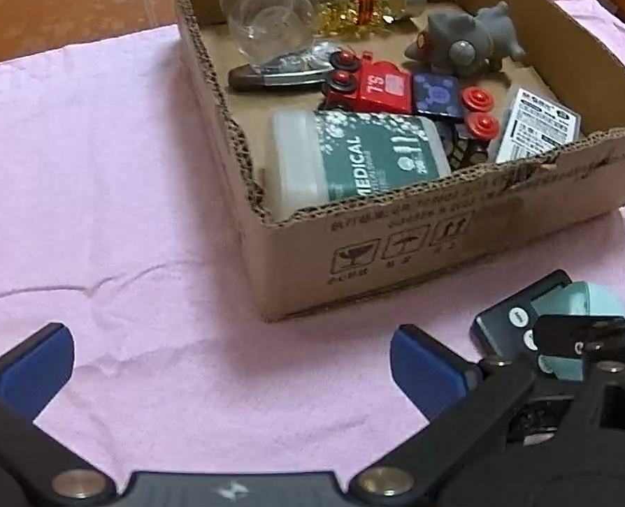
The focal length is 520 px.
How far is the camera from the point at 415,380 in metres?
0.13

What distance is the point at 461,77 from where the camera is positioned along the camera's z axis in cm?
33.6

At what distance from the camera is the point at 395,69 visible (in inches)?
11.68

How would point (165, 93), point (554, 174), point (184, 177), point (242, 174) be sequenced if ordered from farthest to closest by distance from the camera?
point (165, 93) → point (184, 177) → point (554, 174) → point (242, 174)

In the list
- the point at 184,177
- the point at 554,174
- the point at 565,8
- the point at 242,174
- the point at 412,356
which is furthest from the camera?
the point at 565,8

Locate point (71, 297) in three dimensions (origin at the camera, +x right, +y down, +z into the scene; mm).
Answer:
(-118, 23, 237)

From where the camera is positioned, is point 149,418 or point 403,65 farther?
point 403,65

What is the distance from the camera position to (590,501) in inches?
2.20

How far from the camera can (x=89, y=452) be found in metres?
0.20

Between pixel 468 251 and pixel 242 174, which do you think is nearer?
pixel 242 174

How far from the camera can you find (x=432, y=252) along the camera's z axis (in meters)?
0.24

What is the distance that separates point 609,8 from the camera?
573 mm

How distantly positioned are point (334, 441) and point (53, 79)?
1.012ft

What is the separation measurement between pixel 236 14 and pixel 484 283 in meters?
0.23

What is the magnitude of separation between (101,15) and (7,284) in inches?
10.61

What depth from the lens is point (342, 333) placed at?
0.24 meters

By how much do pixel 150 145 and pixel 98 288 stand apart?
101 mm

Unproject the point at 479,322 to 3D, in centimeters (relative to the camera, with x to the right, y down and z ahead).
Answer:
(8.1, 3.4, 24.3)

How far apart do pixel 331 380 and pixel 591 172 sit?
0.17 m

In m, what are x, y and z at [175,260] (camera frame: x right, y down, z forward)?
(-0.069, 0.004, 0.256)

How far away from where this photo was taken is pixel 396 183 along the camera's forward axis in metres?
0.23

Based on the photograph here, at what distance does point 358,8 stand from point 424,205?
20.9 centimetres

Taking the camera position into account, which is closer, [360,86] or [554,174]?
[554,174]
